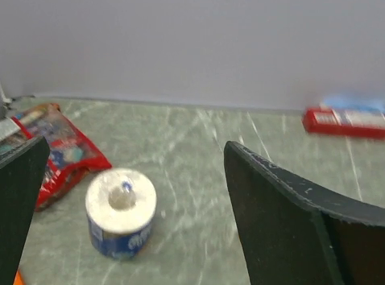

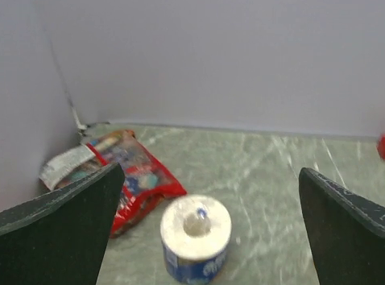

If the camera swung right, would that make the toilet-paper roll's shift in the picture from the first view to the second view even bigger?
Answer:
no
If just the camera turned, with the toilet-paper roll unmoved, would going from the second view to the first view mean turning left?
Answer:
no
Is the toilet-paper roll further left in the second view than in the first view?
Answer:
no
